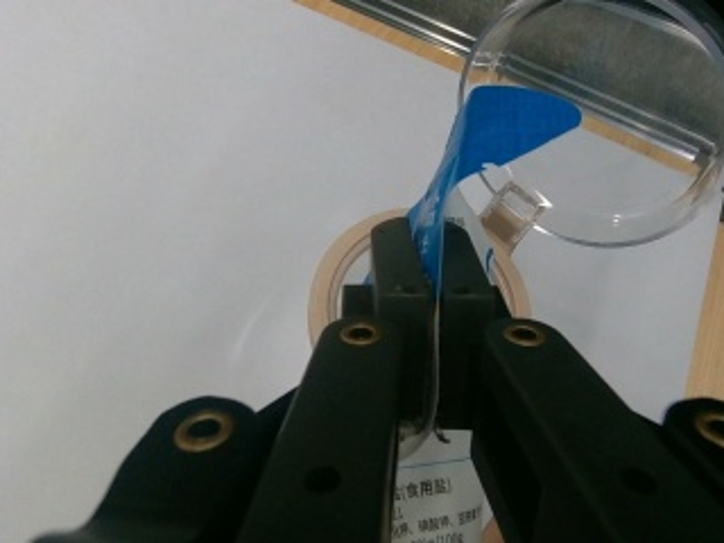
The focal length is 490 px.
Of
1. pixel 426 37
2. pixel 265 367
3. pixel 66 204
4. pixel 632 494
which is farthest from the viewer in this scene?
pixel 426 37

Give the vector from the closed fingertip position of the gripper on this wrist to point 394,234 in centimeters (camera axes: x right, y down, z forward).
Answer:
(-0.7, -1.1, 0.6)

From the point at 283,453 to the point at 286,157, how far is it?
10.29 inches

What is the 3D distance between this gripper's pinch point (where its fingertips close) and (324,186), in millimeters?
193

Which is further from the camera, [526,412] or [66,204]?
[66,204]

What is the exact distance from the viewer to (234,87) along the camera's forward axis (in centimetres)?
31.3

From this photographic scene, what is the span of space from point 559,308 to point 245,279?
0.584ft

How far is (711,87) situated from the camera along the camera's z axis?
0.114 meters

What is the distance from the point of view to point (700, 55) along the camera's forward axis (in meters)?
0.111

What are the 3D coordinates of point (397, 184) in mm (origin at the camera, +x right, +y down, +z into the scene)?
(22, -53, 297)

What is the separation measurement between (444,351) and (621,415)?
0.108ft

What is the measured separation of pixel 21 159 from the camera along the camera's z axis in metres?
0.285

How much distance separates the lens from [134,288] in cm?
26.4

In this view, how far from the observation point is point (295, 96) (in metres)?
0.315

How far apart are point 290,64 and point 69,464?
25.9 centimetres

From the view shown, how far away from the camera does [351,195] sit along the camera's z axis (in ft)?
0.960

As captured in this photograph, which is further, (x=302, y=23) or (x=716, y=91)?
(x=302, y=23)

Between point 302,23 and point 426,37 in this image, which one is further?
point 426,37

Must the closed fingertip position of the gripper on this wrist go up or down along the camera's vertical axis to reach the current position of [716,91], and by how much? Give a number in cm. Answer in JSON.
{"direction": "up", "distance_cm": 4.5}

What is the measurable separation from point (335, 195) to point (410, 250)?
19.3 centimetres

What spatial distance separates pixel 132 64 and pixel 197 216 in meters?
0.117

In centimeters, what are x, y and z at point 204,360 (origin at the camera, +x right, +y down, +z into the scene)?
(-8.0, 4.6, 25.3)

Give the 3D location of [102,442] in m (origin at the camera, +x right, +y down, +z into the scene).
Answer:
(-0.123, 0.081, 0.237)

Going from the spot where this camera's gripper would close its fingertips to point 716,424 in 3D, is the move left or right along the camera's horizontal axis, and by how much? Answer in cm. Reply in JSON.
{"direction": "right", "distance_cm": 3.3}

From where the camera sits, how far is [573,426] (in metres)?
0.059

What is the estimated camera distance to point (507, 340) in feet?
0.252

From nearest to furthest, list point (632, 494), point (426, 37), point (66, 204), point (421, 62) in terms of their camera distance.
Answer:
point (632, 494), point (66, 204), point (421, 62), point (426, 37)
